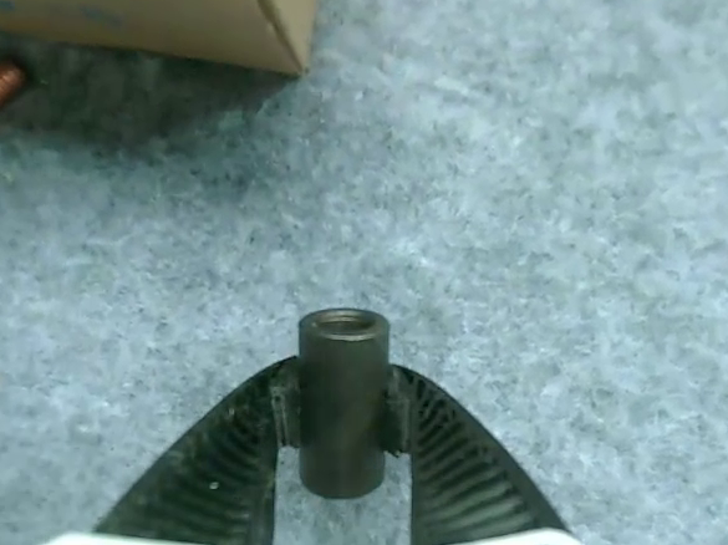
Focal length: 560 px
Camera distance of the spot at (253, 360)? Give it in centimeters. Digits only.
14.4
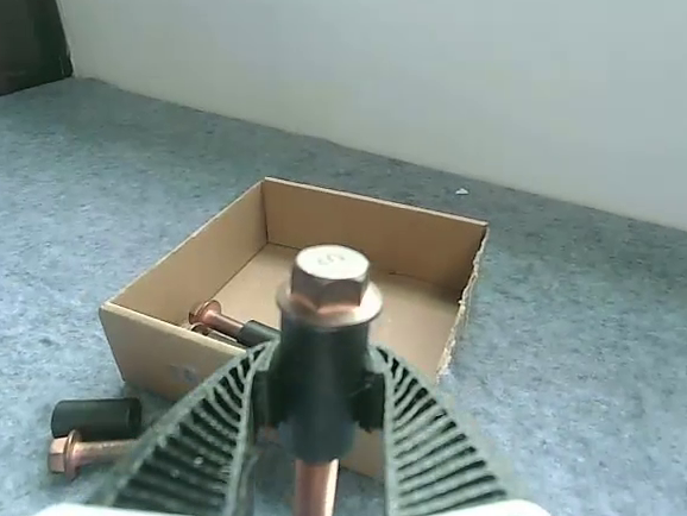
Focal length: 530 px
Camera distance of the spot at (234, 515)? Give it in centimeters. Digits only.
8.0
